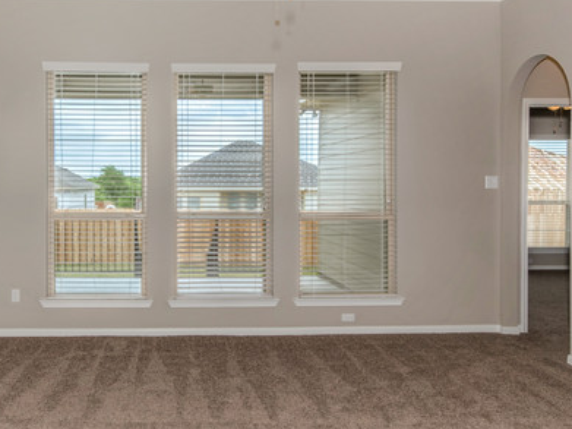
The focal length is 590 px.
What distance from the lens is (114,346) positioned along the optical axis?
482cm

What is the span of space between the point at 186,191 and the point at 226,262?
2.38ft

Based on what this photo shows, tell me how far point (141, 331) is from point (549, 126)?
740cm

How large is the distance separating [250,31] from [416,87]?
5.04 ft

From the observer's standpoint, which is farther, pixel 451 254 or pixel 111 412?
pixel 451 254

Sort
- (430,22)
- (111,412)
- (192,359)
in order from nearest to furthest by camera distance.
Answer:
(111,412)
(192,359)
(430,22)

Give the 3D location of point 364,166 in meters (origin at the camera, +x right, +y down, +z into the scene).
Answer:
(0.66, -0.45, 5.45)

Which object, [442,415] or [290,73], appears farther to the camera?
[290,73]

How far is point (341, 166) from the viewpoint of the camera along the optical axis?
5419 mm

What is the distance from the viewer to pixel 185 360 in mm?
4524

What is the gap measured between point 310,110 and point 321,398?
2504 millimetres

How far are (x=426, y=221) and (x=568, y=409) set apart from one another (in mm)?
1988

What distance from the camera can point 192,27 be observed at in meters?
5.03

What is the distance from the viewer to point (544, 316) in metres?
6.55

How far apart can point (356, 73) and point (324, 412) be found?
2966 millimetres

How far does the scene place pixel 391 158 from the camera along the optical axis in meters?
5.45

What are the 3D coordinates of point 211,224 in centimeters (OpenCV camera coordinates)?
(-70, 8, 524)

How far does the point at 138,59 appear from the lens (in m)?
4.96

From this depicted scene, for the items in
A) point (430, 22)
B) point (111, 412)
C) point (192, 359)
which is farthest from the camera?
point (430, 22)

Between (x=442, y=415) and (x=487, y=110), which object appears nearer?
(x=442, y=415)

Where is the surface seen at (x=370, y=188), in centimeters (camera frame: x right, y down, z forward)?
(71, -25, 548)

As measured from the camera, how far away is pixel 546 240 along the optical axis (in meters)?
9.83

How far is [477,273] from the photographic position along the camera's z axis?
5653 millimetres
